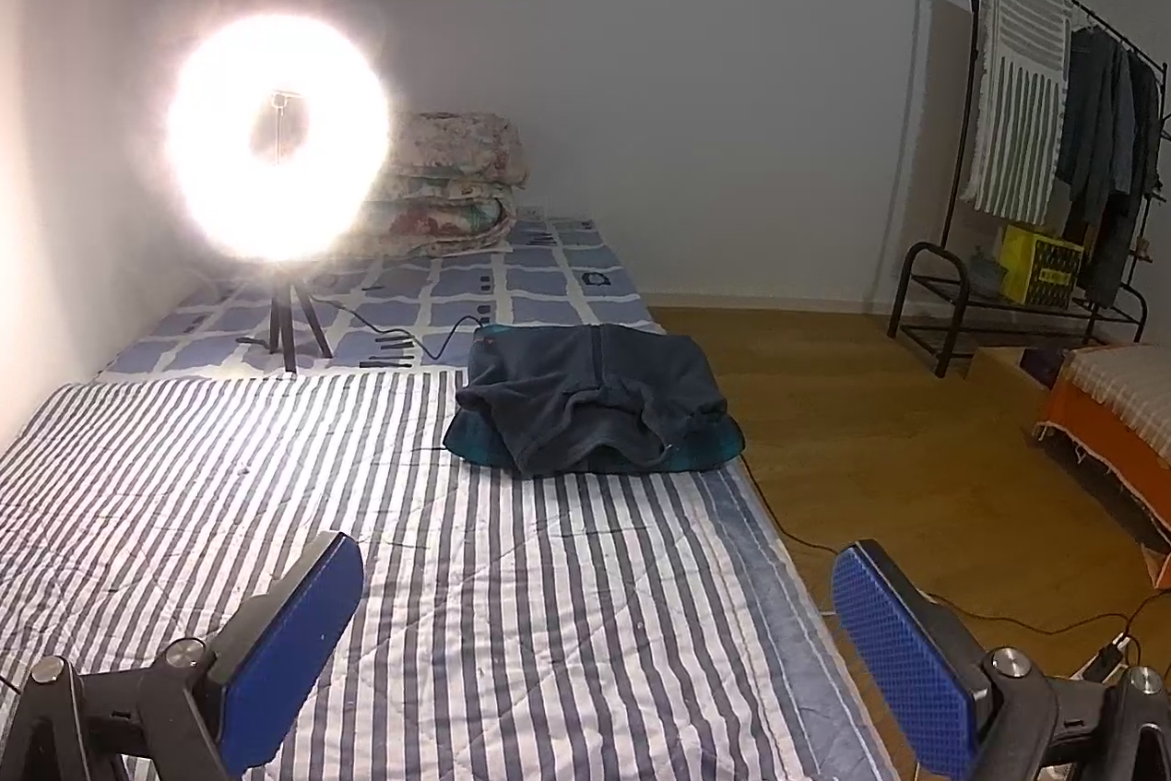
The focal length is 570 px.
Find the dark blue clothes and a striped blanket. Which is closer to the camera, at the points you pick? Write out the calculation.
Dark blue clothes: at (594, 403), depth ≈ 58.4 cm
Striped blanket: at (498, 651), depth ≈ 38.0 cm
Depths: 38.0 < 58.4
Answer: striped blanket
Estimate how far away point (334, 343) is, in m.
0.835
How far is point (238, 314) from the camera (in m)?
0.916
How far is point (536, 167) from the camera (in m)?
1.812
